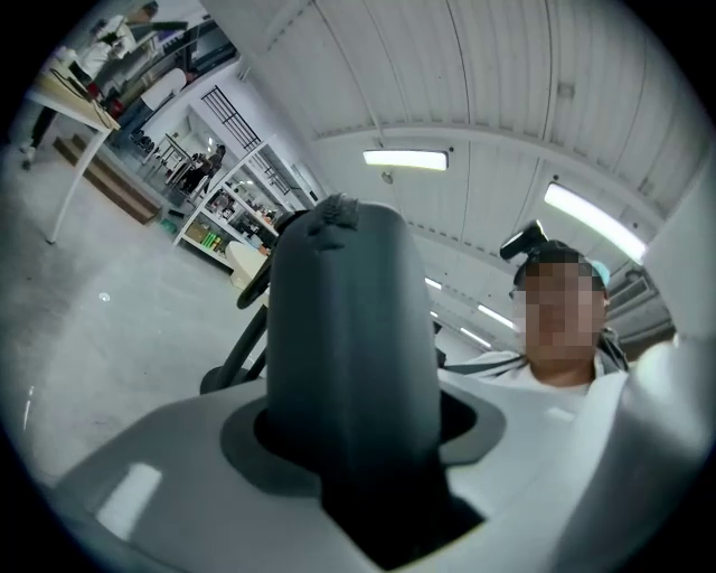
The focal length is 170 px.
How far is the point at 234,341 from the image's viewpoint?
1.12 metres

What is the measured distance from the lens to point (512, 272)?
198.8 centimetres

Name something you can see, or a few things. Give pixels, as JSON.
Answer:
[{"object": "case", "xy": [351, 335]}]
